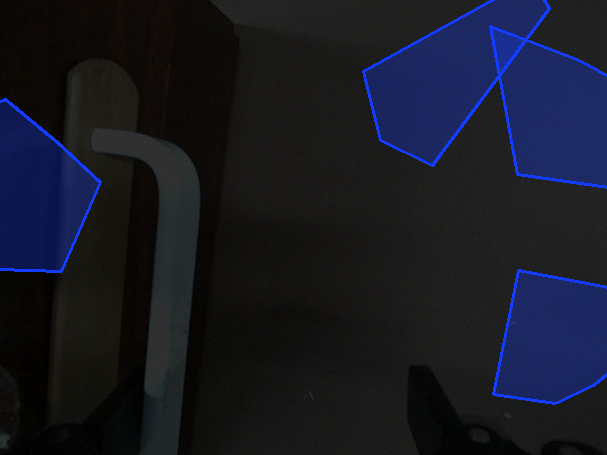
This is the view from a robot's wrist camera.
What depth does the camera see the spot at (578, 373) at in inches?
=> around 8.9 in
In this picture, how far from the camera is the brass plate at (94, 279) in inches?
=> around 6.2 in
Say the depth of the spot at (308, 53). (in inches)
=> around 10.3 in
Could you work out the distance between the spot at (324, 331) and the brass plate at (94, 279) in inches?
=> around 6.0 in
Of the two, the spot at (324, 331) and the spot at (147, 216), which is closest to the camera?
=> the spot at (147, 216)
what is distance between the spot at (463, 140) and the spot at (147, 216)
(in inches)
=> around 6.9 in
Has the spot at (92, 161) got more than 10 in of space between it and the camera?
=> no
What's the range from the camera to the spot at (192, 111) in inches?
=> around 8.7 in
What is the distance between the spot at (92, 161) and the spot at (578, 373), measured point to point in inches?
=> around 10.4 in
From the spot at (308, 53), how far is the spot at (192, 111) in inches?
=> around 3.5 in
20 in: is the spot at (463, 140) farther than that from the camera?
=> no
